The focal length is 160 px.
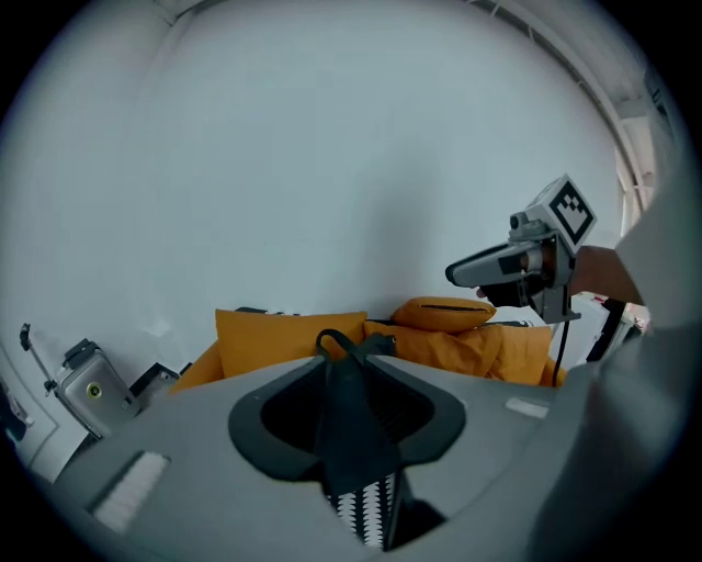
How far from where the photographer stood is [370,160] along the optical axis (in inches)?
19.97

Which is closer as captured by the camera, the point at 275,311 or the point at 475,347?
the point at 475,347

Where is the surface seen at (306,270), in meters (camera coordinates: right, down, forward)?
(-0.170, -0.033, 0.625)

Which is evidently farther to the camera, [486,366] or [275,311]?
[275,311]

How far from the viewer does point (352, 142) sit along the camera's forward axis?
484 millimetres

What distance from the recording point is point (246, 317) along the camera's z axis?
1.780ft

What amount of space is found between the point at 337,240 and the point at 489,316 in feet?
2.117

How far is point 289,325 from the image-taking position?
21.23 inches

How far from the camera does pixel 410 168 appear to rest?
515 mm

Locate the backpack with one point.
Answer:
(353, 451)

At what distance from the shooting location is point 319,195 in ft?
1.780

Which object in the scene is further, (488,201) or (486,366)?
(488,201)

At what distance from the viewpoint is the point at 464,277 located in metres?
0.174

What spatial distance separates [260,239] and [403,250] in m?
0.550

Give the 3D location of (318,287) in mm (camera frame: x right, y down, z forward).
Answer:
(-126, 31, 645)

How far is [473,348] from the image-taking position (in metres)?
0.473

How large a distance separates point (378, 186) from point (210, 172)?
0.689 meters

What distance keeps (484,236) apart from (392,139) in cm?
54.6
